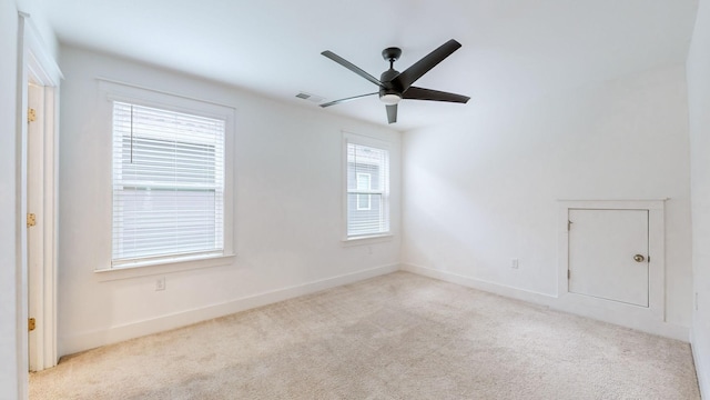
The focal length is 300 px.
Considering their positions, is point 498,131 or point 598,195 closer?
point 598,195

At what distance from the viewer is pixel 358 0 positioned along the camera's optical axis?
1902 mm

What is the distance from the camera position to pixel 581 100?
3.32 m

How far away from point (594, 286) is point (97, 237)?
16.1 feet

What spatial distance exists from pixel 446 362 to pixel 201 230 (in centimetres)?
268

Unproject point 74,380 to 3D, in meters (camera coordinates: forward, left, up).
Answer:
(2.13, 1.99, -1.28)

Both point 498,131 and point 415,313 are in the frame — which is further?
point 498,131

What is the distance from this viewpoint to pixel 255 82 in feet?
10.5

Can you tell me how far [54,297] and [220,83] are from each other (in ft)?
7.73

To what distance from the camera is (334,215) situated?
14.3ft

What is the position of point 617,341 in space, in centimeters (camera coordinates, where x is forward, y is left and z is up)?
(272, -238, -128)

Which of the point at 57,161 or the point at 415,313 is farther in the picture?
the point at 415,313

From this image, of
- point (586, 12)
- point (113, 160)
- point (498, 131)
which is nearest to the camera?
point (586, 12)

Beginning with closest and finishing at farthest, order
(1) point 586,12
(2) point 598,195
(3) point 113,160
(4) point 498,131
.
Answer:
(1) point 586,12
(3) point 113,160
(2) point 598,195
(4) point 498,131

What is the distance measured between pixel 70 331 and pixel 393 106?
3.41m

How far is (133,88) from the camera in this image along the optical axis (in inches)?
108

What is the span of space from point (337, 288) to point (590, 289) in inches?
118

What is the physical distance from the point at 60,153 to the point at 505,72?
401 cm

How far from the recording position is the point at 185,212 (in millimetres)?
3086

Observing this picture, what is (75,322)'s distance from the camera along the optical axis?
252 cm

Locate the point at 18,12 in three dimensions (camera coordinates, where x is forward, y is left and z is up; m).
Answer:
(1.55, 1.74, 0.96)

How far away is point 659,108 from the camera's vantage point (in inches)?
113

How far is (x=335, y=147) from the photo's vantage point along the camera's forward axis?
14.3 ft
